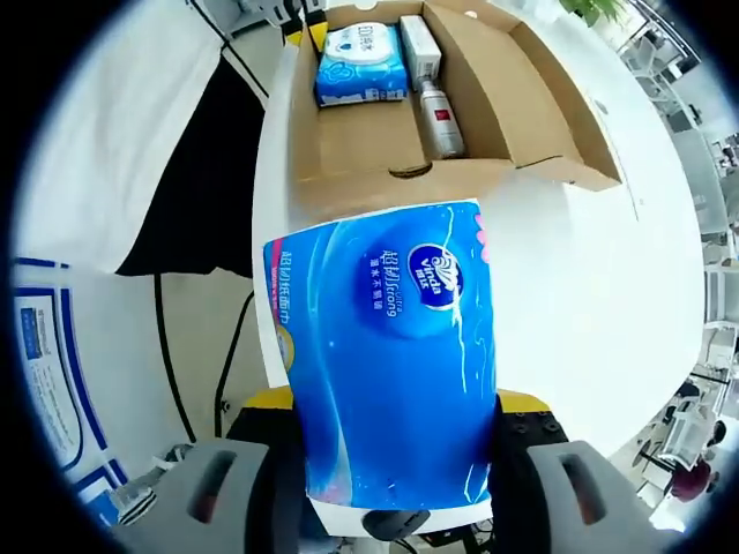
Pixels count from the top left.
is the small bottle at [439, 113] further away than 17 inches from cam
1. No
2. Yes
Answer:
1
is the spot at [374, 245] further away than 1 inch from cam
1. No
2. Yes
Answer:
2
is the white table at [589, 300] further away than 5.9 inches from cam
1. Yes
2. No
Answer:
1
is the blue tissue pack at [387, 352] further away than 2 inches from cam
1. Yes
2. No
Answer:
1
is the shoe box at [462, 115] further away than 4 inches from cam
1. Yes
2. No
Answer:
1
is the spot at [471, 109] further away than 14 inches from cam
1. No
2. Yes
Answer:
1
